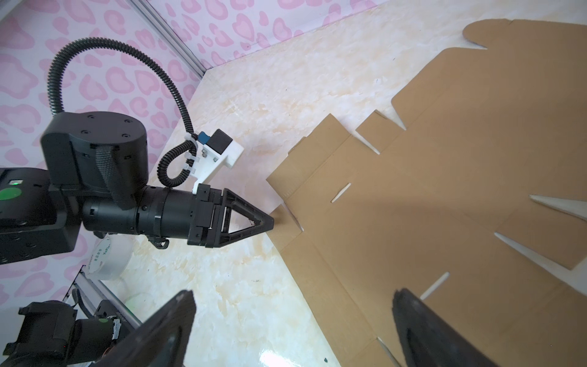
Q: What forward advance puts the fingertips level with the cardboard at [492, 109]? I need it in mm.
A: 200 millimeters.
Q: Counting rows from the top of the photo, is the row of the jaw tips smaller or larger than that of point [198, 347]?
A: Smaller.
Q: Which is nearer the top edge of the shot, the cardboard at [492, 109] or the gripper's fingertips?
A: The cardboard at [492, 109].
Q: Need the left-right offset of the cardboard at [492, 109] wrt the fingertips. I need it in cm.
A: Right: 25.0 centimeters.
